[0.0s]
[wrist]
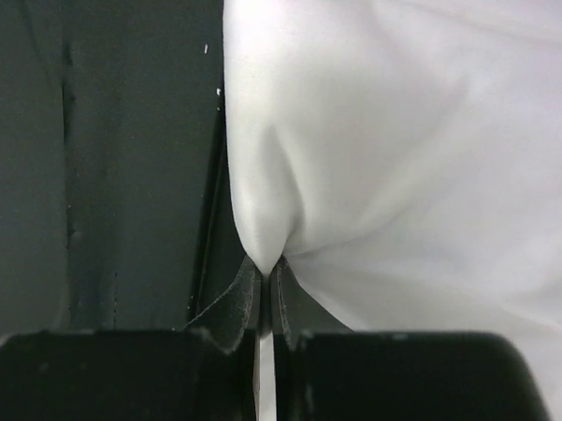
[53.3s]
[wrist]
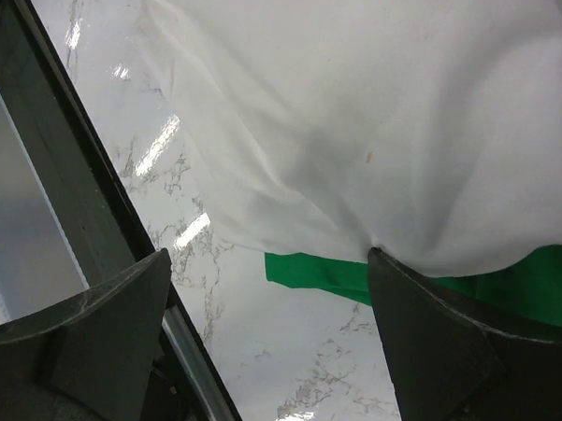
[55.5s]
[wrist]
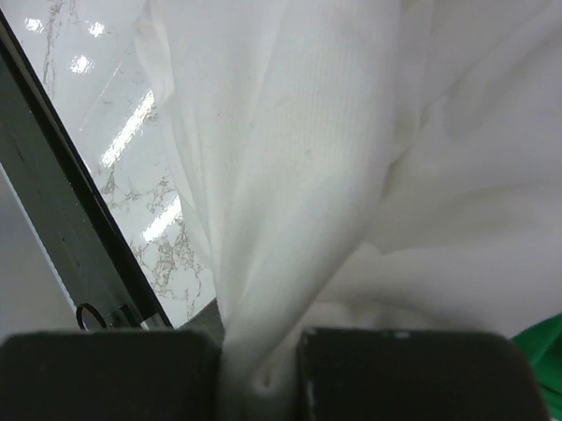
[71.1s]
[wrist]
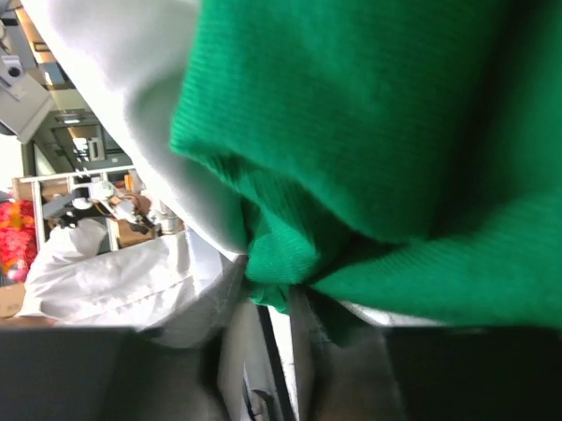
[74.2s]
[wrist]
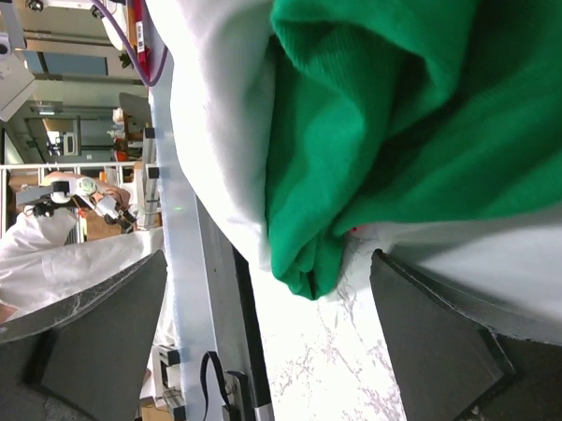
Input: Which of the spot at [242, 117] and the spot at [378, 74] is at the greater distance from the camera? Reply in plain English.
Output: That's the spot at [242, 117].
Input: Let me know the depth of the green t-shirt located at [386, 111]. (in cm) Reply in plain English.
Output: Maybe 7.8 cm.
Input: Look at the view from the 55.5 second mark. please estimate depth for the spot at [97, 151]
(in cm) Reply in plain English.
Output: Its depth is about 36.8 cm.
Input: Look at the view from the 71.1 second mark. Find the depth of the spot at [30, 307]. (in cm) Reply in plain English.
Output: Close to 104.0 cm.
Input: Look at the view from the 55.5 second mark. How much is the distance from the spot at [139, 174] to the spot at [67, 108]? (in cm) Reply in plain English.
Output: That's roughly 12.5 cm.
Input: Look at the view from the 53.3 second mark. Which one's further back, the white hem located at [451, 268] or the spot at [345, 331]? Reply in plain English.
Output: That's the spot at [345, 331].
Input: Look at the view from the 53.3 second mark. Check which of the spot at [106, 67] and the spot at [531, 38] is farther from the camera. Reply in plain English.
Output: That's the spot at [106, 67].
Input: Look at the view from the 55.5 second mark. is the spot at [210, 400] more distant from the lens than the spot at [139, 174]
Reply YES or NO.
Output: NO
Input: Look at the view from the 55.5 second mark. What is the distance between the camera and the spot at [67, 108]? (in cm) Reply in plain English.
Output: I'd say 38.0 cm.
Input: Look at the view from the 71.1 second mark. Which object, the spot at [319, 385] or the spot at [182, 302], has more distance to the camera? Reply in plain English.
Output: The spot at [182, 302], I'd say.
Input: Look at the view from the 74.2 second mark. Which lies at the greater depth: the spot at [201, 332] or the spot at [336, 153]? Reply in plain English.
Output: The spot at [201, 332].
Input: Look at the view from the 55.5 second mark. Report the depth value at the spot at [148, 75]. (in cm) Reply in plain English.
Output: Looks like 30.0 cm.
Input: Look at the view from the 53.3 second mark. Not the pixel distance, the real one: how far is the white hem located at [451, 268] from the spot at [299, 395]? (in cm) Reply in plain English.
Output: My estimate is 19.0 cm.
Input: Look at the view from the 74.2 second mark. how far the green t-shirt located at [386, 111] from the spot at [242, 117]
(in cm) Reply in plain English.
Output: Straight line: 5.1 cm.
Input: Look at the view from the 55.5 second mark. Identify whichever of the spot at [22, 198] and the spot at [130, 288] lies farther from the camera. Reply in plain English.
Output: the spot at [22, 198]
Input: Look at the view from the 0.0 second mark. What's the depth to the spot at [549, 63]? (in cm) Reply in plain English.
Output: Close to 12.6 cm.
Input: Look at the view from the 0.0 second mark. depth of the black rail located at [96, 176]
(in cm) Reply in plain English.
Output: Looks like 15.2 cm.
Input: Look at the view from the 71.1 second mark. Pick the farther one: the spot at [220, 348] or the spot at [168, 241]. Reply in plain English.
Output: I'd go with the spot at [168, 241].
